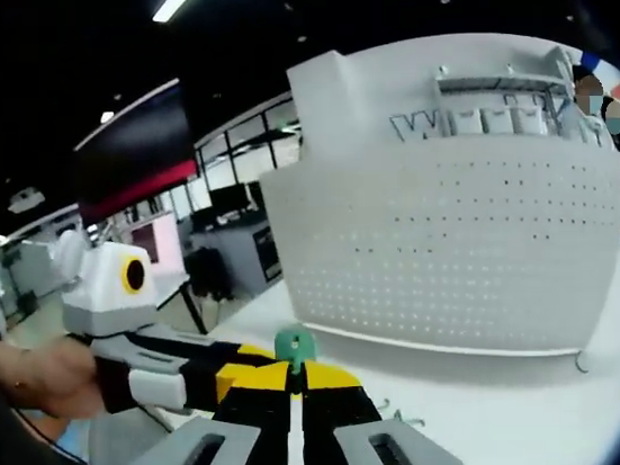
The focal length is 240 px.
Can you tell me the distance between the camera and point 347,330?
48.9 cm

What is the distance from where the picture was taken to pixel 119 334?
111 millimetres

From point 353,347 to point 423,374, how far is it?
6.41 inches

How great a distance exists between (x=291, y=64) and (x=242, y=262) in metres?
2.593

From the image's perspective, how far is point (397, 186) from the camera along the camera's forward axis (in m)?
0.342

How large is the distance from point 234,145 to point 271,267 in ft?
9.858

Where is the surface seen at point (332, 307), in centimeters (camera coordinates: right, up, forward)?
(4.9, -16.1, 49.2)

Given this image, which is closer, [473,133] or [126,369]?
[126,369]

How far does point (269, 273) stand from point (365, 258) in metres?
2.269

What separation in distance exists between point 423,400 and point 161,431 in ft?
1.537

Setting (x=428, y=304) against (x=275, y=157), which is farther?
(x=275, y=157)

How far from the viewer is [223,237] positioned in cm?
252.8

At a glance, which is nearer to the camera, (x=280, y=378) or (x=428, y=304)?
(x=280, y=378)

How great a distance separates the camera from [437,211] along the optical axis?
0.318 m

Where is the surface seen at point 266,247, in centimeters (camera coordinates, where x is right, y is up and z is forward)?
(-47.2, -15.6, 254.4)

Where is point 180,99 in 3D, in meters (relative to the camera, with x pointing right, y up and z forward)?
(-0.372, 0.404, 0.552)

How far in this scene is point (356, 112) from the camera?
8.119 feet

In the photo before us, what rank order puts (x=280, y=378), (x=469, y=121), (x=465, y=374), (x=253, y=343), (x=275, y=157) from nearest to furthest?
(x=280, y=378) → (x=465, y=374) → (x=253, y=343) → (x=469, y=121) → (x=275, y=157)

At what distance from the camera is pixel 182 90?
552 mm

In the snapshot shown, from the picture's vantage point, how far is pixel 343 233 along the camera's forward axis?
421mm

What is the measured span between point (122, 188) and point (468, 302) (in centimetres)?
98.3

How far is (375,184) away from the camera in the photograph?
36.0cm

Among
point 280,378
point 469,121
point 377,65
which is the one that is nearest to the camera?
point 280,378
